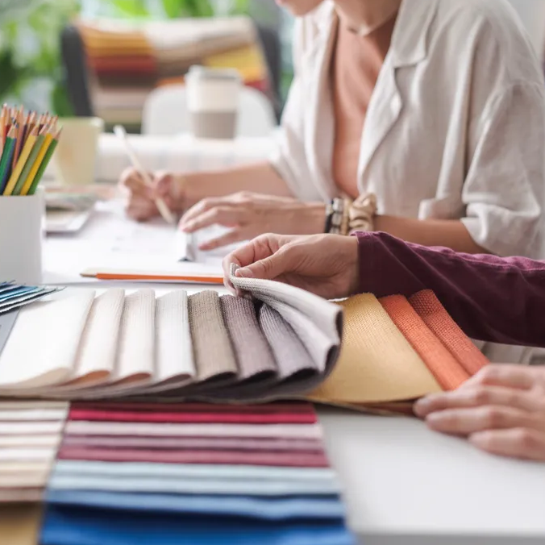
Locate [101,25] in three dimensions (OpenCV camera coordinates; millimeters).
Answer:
(-725, -1046, 3192)

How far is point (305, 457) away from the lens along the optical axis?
0.41 meters

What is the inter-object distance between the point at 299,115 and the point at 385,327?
0.89 meters

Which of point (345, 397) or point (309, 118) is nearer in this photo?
point (345, 397)

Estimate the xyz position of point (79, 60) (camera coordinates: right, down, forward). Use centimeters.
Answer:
(-81, -89, 317)

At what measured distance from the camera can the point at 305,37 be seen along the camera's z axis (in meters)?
1.50

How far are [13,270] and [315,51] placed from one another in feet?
2.76

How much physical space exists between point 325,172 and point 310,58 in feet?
0.81

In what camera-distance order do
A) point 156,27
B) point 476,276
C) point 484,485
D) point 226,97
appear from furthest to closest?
1. point 156,27
2. point 226,97
3. point 476,276
4. point 484,485

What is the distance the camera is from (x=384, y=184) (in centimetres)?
119

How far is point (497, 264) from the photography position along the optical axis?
715 mm

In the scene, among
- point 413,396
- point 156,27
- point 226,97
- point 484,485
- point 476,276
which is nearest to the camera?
point 484,485

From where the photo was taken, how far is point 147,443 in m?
0.42

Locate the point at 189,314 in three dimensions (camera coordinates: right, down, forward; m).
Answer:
(-0.07, 0.03, 0.61)

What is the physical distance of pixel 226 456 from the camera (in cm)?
40

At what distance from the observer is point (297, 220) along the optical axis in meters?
1.04

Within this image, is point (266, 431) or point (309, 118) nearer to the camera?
point (266, 431)

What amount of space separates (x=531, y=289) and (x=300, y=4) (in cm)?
72

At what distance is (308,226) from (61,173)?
0.68 m

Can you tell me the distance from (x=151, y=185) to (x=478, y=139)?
531 mm

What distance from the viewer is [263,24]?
3.45 metres

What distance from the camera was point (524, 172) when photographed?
1.05 m

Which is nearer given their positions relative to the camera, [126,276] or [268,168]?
[126,276]
